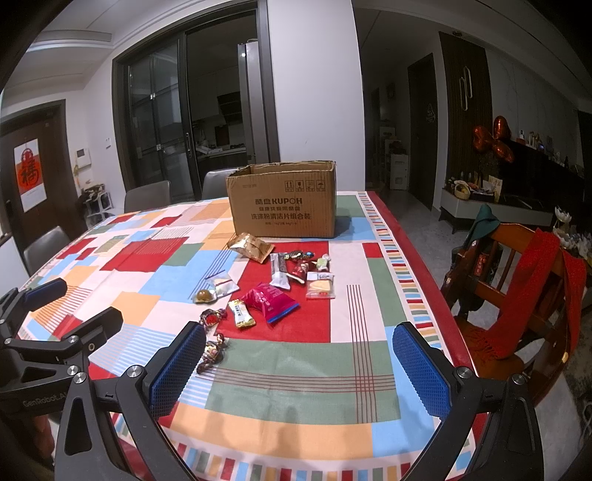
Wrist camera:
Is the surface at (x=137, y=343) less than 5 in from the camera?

no

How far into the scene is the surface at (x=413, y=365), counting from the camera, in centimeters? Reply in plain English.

The surface at (x=413, y=365) is at a depth of 8.3 cm.

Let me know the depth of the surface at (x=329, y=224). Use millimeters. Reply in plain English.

The camera is separated from the surface at (x=329, y=224) by 484 mm.

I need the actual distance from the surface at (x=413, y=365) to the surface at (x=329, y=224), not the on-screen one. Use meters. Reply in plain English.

The surface at (x=329, y=224) lies at a distance from the surface at (x=413, y=365) of about 0.417 m.

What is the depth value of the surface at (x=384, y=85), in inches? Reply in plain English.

From the viewpoint of this photo, the surface at (x=384, y=85) is 115.1 in away.

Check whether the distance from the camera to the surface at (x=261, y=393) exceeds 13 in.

no

